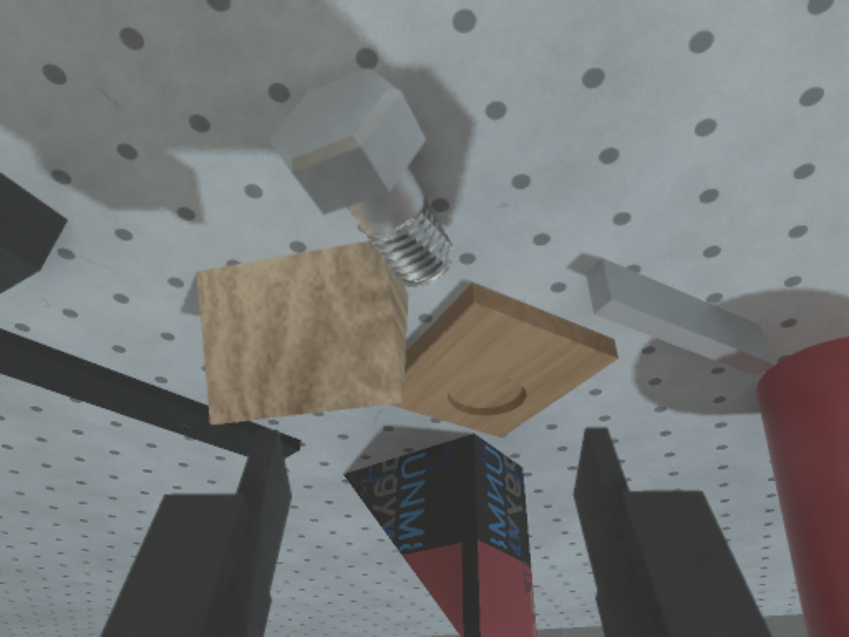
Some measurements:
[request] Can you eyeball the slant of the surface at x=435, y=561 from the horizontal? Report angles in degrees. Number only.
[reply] 90
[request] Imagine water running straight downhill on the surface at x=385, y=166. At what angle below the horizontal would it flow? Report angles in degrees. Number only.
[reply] 59
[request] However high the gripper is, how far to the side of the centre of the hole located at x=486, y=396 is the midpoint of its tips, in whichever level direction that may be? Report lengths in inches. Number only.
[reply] 3.6
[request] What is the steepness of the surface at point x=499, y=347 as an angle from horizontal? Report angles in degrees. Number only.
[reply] 0
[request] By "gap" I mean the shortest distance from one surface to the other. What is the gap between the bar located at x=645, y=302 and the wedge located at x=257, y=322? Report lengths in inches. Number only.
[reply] 2.5
